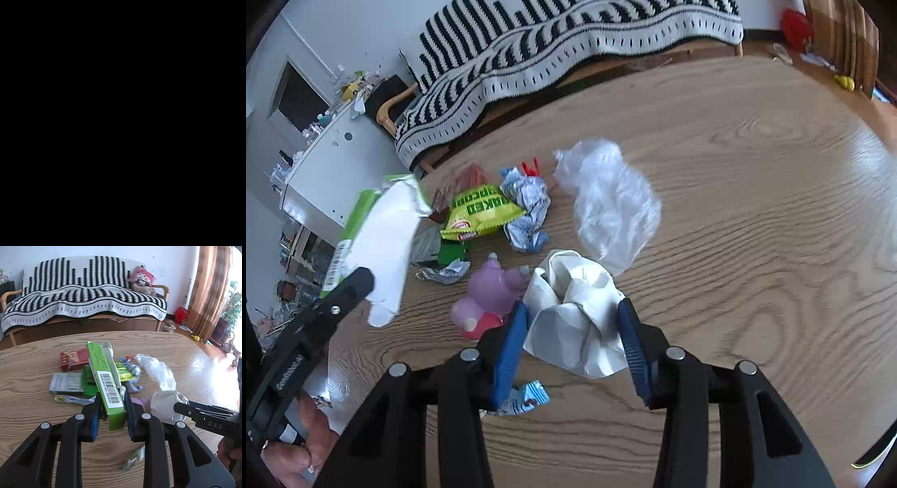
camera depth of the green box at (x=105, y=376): 11.4 centimetres.
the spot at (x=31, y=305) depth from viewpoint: 61.1 centimetres.
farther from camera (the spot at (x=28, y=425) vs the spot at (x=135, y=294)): The spot at (x=135, y=294).
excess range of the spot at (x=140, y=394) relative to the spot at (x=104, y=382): 15.8 centimetres.
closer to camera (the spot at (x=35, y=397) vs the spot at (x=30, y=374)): The spot at (x=35, y=397).
